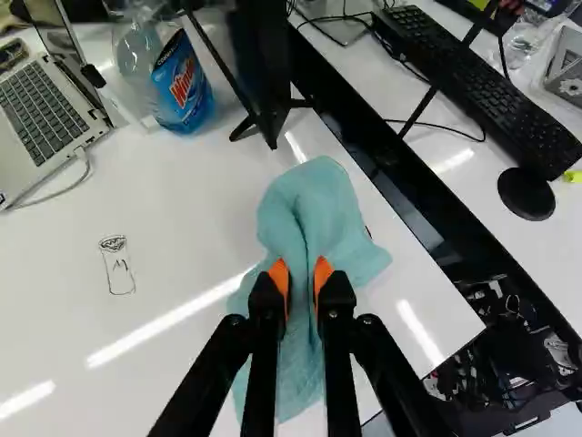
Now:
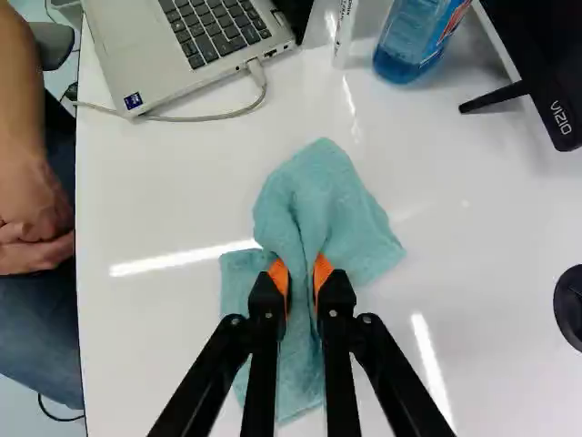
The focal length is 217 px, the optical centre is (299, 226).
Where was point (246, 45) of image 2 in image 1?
[72, 139]
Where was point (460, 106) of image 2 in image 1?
[230, 138]
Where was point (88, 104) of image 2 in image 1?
out of view
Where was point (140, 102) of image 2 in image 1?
[3, 199]
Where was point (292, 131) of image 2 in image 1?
[112, 187]
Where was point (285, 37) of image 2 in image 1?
[99, 126]
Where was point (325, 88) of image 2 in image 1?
[135, 152]
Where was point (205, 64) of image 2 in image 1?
[45, 160]
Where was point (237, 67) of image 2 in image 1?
[68, 156]
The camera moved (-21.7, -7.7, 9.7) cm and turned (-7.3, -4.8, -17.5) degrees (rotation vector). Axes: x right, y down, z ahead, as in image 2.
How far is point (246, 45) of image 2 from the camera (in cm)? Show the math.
In image 1: (72, 139)
Lens distortion: too large to triangulate
Estimated depth ≈ 25.2 cm
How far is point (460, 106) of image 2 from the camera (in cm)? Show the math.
In image 1: (230, 138)
Lens distortion: small
Corrected for the turn = (230, 138) rotated by (7.3, 4.8, 17.5) degrees = (280, 91)
Disparity in x = 280 − 460 = -180 px
Pixels from centre = 280 − 299 = -19 px
Depth = (focal length × move right − pixels from centre × move ahead) ÷ disparity = (217 × (-21.7) − (-19) × 9.7) ÷ (-180) = (-4708.9 − (-184.3)) ÷ (-180) = -4524.6 ÷ (-180) = 25.1 cm
